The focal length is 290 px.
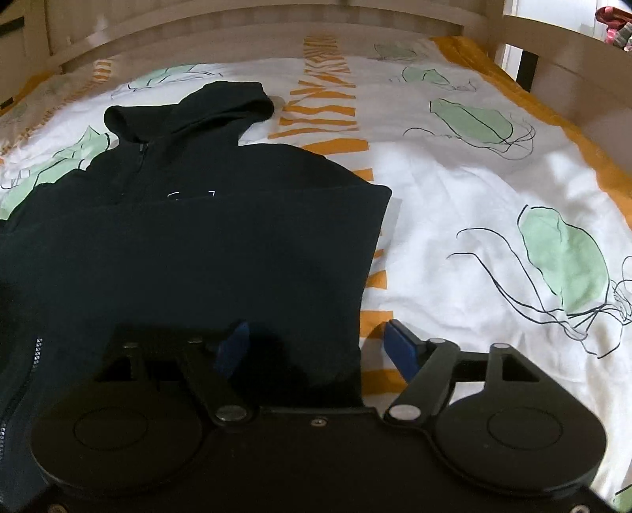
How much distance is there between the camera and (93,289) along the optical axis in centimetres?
15.0

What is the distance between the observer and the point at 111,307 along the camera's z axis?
0.465 ft

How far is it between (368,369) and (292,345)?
0.04 meters

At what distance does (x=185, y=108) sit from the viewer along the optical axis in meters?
0.31

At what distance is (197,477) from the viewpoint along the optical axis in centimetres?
3.7

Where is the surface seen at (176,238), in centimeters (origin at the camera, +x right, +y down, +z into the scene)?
(-9.5, -1.3, 17.9)

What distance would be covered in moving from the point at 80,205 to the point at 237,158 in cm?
16.5

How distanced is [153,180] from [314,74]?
39.4 centimetres

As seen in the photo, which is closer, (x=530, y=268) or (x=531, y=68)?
(x=530, y=268)

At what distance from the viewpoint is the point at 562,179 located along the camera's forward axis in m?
0.24

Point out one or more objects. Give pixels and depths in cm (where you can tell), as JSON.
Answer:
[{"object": "wooden bed rail", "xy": [277, 2]}, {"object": "dark navy zip hoodie", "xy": [205, 244], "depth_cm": 17.3}, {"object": "bed sheet", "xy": [474, 220], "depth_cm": 19.2}]

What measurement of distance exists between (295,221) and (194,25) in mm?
1074

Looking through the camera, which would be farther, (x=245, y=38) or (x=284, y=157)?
(x=245, y=38)

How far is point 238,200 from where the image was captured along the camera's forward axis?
19.8 centimetres

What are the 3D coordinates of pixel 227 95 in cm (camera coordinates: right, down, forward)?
(-11.5, -20.3, 31.5)

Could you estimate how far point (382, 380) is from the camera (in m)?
0.13

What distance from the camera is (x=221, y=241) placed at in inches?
6.81

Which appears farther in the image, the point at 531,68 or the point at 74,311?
the point at 531,68
